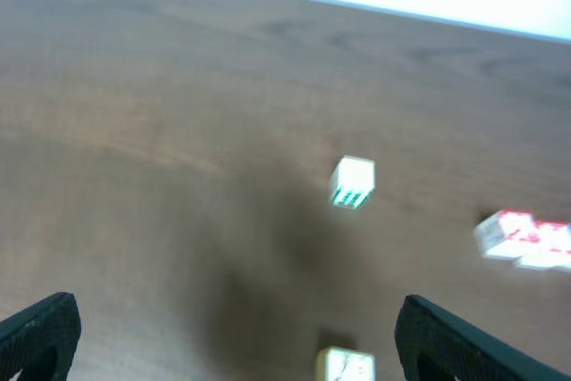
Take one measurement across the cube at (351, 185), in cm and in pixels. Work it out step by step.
True size ≈ 4.8 cm
Opposite edges: (348, 207), (357, 157)
Size in pixels = √((357 - 348)² + (207 - 157)²) = 51 px
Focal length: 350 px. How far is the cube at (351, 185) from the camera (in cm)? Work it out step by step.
Depth = focal length · true size / size in pixels = 350 · 4.8 / 51 = 32.9 cm
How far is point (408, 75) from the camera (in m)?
0.44
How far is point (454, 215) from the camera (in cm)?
33.5
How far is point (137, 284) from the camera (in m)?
0.28
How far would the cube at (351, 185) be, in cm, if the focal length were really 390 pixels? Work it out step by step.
Depth = focal length · true size / size in pixels = 390 · 4.8 / 51 = 36.7 cm
